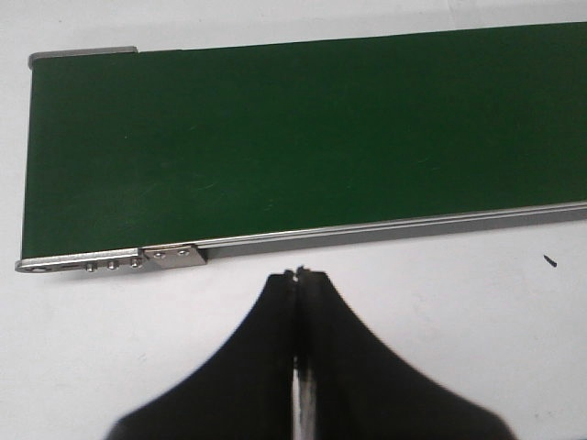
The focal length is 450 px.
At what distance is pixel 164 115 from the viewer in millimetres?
327

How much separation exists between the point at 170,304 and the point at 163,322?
1.4cm

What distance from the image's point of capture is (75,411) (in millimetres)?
328

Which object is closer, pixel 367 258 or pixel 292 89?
pixel 292 89

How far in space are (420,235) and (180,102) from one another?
222mm

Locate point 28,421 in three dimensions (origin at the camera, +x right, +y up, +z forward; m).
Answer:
(-0.191, -0.159, 0.325)

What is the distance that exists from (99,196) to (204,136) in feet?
0.27

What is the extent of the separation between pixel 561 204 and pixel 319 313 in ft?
0.97

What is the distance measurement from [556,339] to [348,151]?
227mm

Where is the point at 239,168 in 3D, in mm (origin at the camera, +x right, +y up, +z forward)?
(-39, 22, 318)

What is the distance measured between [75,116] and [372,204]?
0.22 m

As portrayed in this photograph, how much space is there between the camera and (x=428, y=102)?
0.34m

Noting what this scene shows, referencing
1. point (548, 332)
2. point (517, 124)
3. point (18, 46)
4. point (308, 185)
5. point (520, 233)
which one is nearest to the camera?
point (308, 185)

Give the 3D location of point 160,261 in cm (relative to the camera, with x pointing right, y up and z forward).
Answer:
(-9.8, -4.6, 33.3)

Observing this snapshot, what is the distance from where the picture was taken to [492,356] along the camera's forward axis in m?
0.35

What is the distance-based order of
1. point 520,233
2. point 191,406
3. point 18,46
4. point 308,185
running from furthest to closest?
1. point 18,46
2. point 520,233
3. point 308,185
4. point 191,406

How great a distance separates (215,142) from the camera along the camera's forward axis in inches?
12.71

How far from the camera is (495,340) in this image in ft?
1.18

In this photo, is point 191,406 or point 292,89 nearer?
point 191,406

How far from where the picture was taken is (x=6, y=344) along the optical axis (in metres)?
0.34

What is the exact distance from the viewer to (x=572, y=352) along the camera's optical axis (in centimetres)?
35.9

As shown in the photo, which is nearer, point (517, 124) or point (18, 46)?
point (517, 124)

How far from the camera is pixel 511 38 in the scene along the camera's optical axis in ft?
1.18
